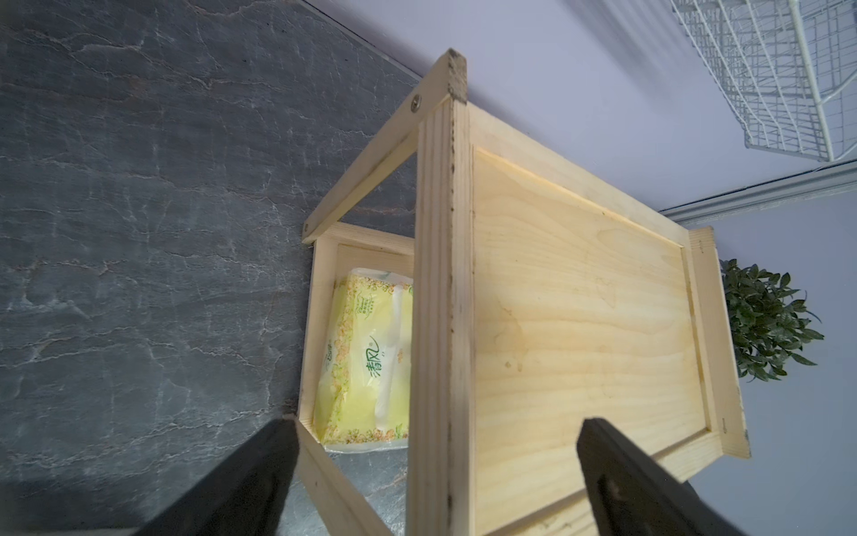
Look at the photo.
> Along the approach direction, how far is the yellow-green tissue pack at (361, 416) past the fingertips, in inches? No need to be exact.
4 in
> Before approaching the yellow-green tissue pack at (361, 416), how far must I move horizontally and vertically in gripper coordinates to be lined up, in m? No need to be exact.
0.06 m to the left, 0.12 m down
